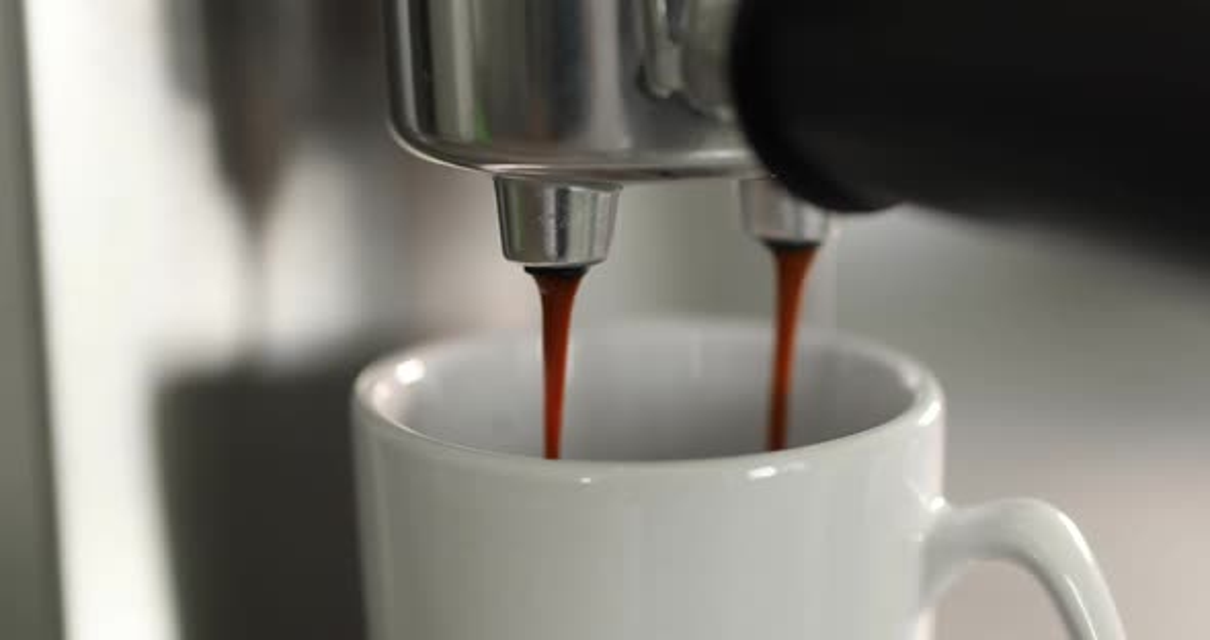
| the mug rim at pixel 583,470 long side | 7 cm |
